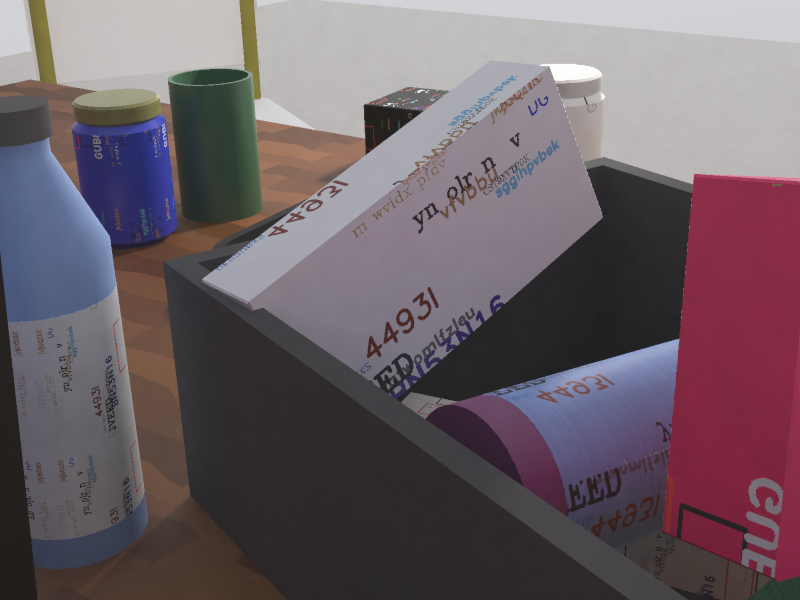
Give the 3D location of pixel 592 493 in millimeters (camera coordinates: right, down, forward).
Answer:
(63, 63, 366)

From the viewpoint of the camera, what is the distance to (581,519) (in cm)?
36.5

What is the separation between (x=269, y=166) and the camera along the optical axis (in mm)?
1051

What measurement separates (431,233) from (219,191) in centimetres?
44.7

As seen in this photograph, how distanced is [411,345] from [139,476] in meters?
0.136

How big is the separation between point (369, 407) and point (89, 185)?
1.760 ft

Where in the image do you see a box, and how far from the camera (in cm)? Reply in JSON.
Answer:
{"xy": [426, 229], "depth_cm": 47.9}

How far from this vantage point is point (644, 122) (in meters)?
3.769

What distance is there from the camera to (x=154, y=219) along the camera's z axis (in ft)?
2.788

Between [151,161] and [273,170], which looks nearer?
[151,161]

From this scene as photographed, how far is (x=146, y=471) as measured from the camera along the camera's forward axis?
558 millimetres

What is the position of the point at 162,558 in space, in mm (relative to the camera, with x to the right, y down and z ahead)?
(-104, 113, 491)

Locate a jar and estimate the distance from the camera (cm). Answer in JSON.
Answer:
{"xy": [125, 165], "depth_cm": 82.5}

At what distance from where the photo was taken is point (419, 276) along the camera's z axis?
48.3 centimetres

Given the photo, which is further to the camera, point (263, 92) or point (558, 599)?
point (263, 92)

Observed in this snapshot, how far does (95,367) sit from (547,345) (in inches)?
10.42

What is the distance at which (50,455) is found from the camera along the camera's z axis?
46.5cm

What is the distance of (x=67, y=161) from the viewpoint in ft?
3.561

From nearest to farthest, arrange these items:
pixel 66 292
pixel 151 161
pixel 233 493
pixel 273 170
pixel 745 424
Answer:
pixel 745 424 → pixel 66 292 → pixel 233 493 → pixel 151 161 → pixel 273 170
